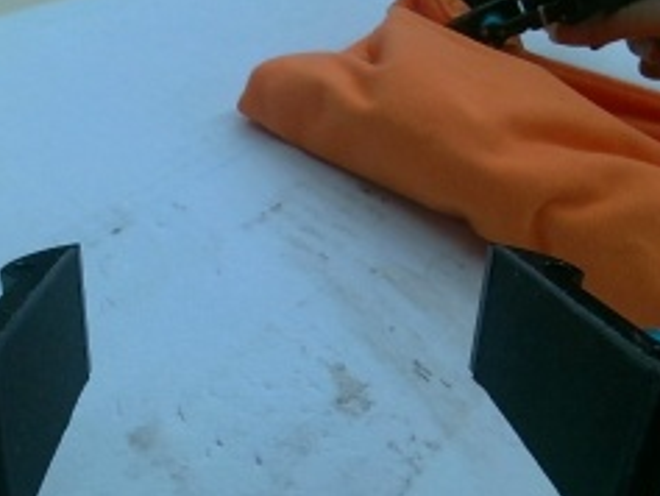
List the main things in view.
Orange cloth, dark gripper jaws, white surface, part of a hand

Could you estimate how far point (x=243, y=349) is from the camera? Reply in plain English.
Along the camera's viewing axis, point (x=243, y=349) is 224 mm out.

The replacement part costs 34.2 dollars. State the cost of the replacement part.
34.2 dollars

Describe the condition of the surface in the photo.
It is a pale, flat surface with dark smudges and scuff marks.

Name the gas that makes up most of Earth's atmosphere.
Nitrogen

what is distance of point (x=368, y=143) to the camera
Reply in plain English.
The distance between the lens and point (x=368, y=143) is 298 mm.

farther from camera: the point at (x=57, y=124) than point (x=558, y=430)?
yes

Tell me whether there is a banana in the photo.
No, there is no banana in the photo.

